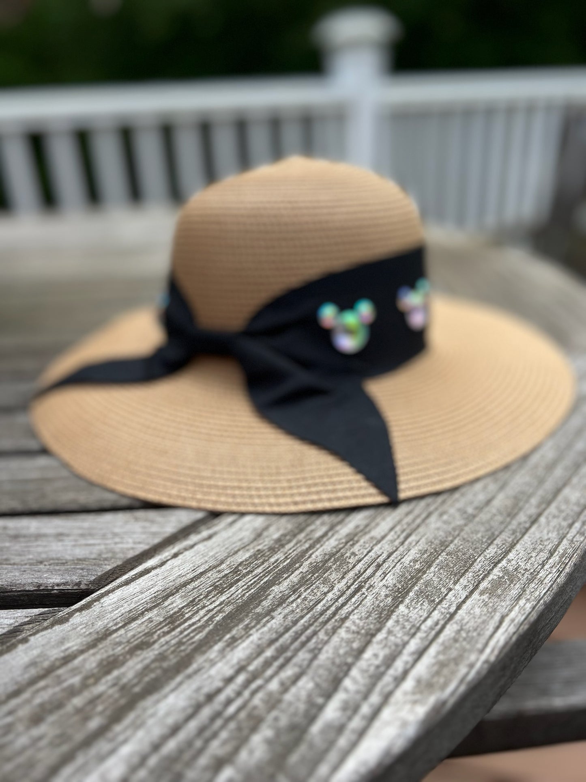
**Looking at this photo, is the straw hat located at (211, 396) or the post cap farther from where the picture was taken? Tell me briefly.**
It would be the post cap.

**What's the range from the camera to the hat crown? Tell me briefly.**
Its depth is about 21.0 inches.

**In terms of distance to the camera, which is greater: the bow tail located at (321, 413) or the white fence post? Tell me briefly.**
The white fence post, I'd say.

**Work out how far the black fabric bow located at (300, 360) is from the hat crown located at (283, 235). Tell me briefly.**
It comes to 3.2 inches.

